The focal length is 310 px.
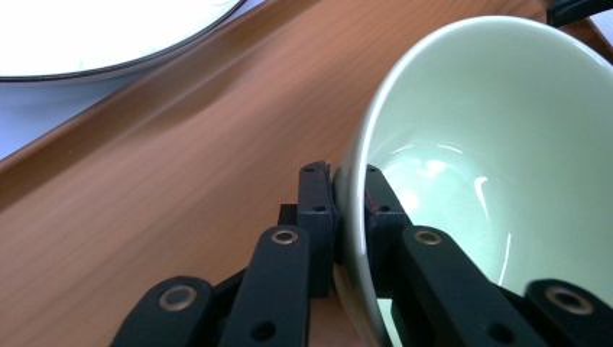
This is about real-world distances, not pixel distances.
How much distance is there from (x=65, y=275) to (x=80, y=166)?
0.117ft

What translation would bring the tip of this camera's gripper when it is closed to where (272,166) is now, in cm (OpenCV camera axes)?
(-2.4, -0.5, 1.7)

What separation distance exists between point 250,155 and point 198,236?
37mm

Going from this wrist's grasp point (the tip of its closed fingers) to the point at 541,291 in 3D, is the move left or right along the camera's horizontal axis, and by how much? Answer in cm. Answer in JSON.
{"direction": "right", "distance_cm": 3.4}

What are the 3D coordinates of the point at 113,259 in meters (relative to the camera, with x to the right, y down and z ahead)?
(-0.065, 0.029, 0.104)

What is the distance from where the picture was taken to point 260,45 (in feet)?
0.45

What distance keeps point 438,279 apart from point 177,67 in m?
0.11

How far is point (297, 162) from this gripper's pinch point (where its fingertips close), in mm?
26

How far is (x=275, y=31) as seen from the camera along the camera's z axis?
0.463 ft

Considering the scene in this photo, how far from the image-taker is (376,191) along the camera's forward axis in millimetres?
84

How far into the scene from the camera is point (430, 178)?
140 millimetres

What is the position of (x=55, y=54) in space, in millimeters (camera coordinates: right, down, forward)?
(-86, -41, 107)

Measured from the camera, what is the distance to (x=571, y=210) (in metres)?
0.12

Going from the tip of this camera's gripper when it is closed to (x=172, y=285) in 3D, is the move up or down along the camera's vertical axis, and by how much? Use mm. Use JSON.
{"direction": "down", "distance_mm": 19}

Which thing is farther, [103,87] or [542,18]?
[542,18]

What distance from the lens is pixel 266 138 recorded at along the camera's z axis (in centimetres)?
13.0

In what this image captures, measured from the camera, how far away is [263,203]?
12.4cm

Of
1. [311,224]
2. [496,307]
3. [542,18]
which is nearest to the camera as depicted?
[496,307]

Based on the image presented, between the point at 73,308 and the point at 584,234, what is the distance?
176 millimetres

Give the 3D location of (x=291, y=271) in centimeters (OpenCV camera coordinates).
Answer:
(-0.3, 1.9, 6.0)

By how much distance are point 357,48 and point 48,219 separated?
0.470 feet

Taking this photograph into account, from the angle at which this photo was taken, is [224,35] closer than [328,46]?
Yes

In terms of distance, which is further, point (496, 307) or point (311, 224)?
point (311, 224)

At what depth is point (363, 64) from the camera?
153 mm

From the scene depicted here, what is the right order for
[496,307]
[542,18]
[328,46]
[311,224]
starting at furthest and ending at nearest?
1. [542,18]
2. [328,46]
3. [311,224]
4. [496,307]

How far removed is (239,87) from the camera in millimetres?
131

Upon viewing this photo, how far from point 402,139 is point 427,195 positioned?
2.7 cm
